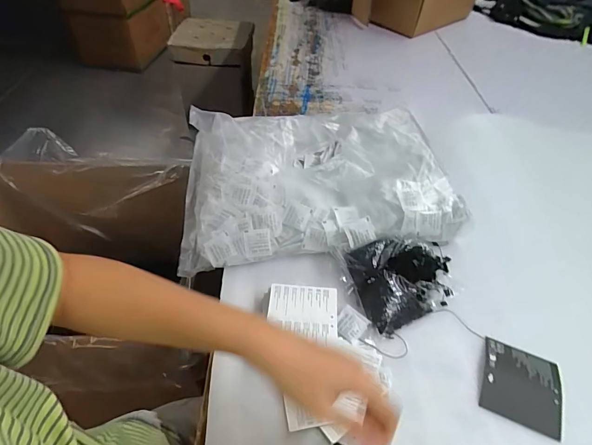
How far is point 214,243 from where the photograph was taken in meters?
0.549

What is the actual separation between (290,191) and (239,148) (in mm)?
135

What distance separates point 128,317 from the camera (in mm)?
318

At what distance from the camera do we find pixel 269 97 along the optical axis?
94.7 cm

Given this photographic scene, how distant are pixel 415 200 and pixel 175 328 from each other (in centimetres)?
41.1

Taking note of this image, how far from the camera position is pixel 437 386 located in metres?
0.446

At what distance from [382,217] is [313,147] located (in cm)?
19.5

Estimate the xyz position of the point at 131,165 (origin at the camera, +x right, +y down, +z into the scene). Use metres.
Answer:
(-0.428, -0.147, 0.942)

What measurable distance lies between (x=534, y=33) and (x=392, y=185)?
1.491 metres

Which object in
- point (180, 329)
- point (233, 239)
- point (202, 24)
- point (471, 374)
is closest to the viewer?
point (180, 329)

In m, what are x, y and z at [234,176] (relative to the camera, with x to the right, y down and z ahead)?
(-0.099, -0.074, 0.587)

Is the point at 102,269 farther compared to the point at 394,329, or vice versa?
the point at 394,329

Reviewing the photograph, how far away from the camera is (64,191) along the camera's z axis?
989 millimetres

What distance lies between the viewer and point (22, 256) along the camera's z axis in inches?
10.63

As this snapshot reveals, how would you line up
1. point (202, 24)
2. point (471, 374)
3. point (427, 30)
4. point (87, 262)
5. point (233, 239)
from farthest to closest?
point (202, 24) > point (427, 30) > point (233, 239) > point (471, 374) > point (87, 262)

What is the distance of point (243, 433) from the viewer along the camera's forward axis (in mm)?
395

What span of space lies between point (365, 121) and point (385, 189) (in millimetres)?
203

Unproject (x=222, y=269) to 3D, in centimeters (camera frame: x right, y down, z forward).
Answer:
(-11.2, 7.2, 55.3)

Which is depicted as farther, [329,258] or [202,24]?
[202,24]

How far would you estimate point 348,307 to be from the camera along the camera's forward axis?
1.653 ft

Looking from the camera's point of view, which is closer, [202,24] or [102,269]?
[102,269]

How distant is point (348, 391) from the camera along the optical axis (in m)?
0.302

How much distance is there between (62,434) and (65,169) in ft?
2.748
